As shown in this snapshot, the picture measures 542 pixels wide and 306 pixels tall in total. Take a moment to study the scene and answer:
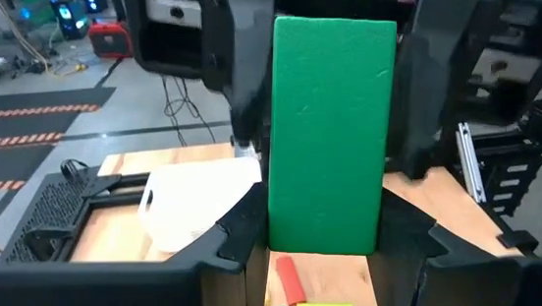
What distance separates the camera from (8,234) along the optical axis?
1.706m

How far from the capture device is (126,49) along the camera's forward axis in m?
3.691

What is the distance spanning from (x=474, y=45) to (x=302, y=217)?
3.88 inches

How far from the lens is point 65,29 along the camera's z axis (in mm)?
4183

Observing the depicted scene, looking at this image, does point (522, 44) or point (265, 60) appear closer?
point (265, 60)

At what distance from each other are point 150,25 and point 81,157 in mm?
2428

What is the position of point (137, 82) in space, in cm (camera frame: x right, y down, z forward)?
(-134.3, -71.5, 323.8)

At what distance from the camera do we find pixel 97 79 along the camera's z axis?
3347 mm

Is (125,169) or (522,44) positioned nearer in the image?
(522,44)

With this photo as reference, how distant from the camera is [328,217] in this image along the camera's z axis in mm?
81

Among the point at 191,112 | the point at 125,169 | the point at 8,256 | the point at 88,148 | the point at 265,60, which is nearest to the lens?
the point at 265,60

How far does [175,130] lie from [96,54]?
81.57 inches

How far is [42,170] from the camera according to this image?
213.2cm

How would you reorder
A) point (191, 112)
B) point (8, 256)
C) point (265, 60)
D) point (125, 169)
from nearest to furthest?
point (265, 60) → point (125, 169) → point (8, 256) → point (191, 112)

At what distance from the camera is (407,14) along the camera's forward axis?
0.133 meters

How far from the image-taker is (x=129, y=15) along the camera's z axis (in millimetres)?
141

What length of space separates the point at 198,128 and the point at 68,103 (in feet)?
4.525

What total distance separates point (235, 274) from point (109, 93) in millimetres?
3402

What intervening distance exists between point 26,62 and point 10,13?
2.032 ft

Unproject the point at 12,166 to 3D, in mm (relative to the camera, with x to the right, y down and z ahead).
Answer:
(-1750, 93, 2190)

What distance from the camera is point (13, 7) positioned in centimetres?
370.0

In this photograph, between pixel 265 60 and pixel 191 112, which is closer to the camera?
pixel 265 60

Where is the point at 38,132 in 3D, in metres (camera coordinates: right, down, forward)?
(-1.823, -0.162, 2.533)
